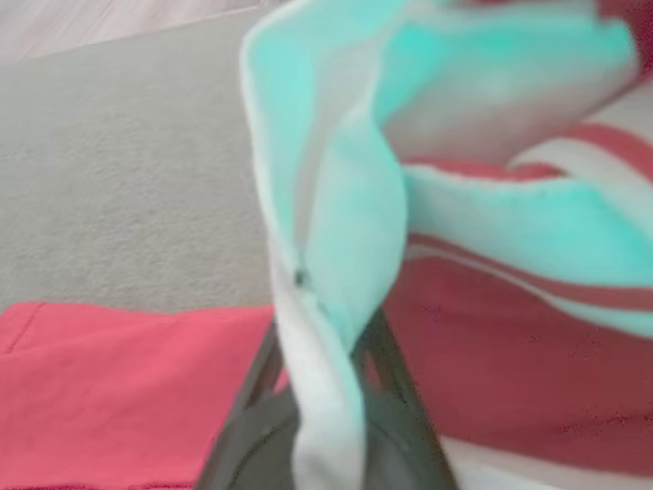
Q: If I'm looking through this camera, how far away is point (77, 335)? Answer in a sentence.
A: Seen from the camera, point (77, 335) lies at a depth of 9.2 in.
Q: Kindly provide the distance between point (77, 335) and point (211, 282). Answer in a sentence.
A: The real-world distance between point (77, 335) and point (211, 282) is approximately 2.1 in.
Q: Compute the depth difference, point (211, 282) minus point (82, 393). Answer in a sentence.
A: From the viewpoint, point (211, 282) is farther than point (82, 393) by approximately 1.6 in.
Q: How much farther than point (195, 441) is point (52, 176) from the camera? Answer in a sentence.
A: From the viewpoint, point (52, 176) is farther than point (195, 441) by approximately 5.9 in.
